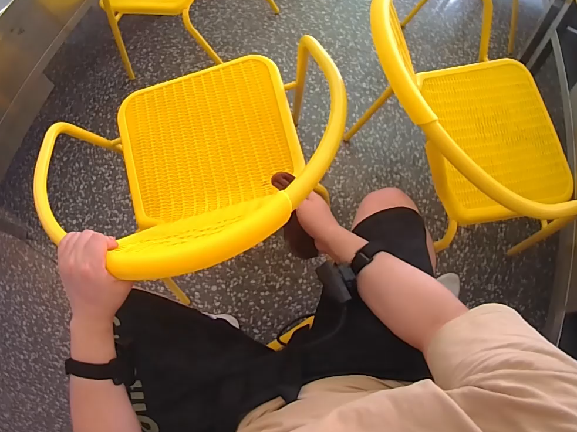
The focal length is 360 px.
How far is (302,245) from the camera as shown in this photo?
2.171ft

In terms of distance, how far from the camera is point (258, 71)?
0.85 metres

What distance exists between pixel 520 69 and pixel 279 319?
1.04m

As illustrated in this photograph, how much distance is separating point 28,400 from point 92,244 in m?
1.18

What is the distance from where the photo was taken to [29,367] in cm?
102.2

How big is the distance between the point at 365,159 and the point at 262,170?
0.57m

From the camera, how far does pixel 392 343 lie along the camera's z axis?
54.6cm

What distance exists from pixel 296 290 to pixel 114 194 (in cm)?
74.3

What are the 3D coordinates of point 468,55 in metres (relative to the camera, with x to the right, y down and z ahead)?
(0.854, -0.699, 1.397)

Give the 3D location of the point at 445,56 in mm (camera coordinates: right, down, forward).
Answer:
(719, -675, 1379)

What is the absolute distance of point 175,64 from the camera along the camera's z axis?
4.599ft

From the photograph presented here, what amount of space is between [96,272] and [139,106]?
0.61m

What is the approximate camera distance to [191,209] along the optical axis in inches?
30.16

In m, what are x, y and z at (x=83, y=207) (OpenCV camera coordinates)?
(-0.777, -0.011, 1.223)

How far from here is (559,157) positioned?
0.78 meters

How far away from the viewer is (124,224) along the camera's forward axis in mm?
1206

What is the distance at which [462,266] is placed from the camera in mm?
1151
